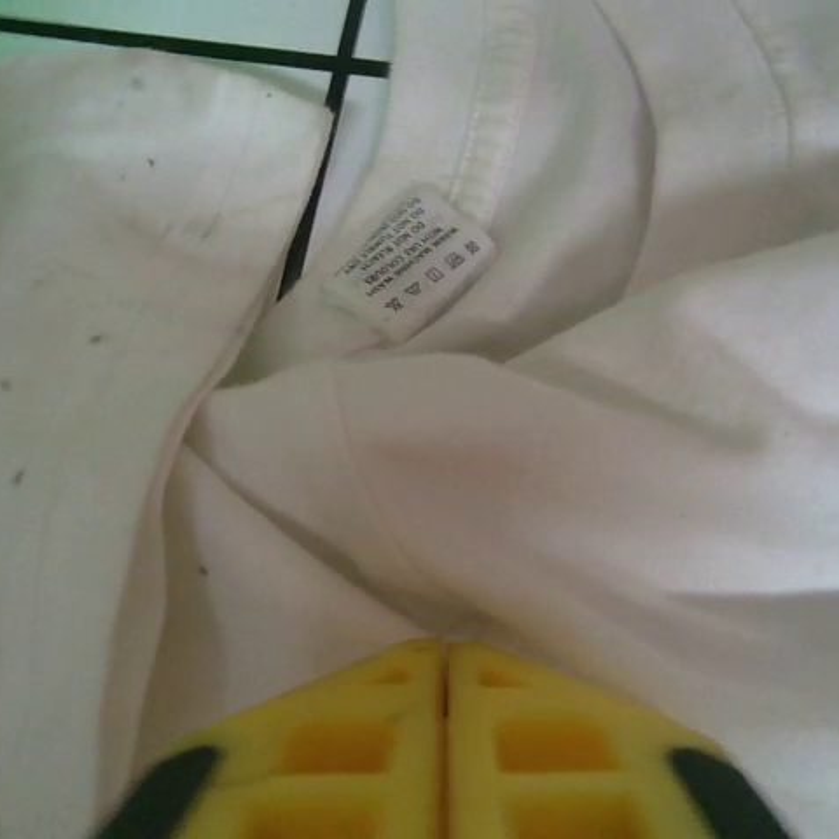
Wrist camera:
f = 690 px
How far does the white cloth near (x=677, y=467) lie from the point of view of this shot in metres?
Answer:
0.106
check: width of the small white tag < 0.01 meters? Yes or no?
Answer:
No.
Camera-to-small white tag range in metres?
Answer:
0.136
